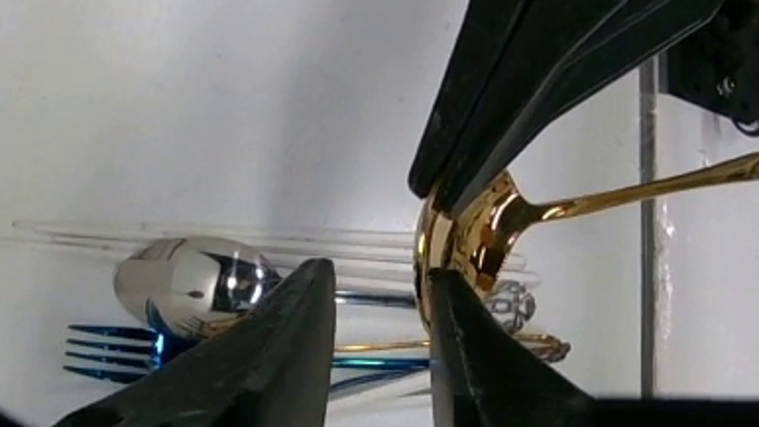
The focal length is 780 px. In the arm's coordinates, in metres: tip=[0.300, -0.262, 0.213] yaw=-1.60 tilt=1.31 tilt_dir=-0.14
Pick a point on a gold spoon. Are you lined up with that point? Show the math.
Gold spoon: at (472, 244)
Spot straight below the gripper: (211, 412)
Error right in the picture ≈ 0.023 m
Error up in the picture ≈ 0.013 m
Picture right, in the arm's axes = (cos(yaw), sin(yaw)) = (cos(-1.60), sin(-1.60)) = (-0.029, -1.000)
Picture up, in the arm's axes = (-sin(yaw), cos(yaw)) = (1.000, -0.029)
Move = error right * picture right + error up * picture up = 0.023 * (-0.029, -1.000) + 0.013 * (1.000, -0.029) = (0.012, -0.023) m
Target = tip + move = (0.300, -0.262) + (0.012, -0.023) = (0.312, -0.285) m
Distance to move = sqrt(0.012^2 + (-0.023)^2) = 0.026 m
Lined up (within 0.02 m)? 0.026 >= 0.02, so no
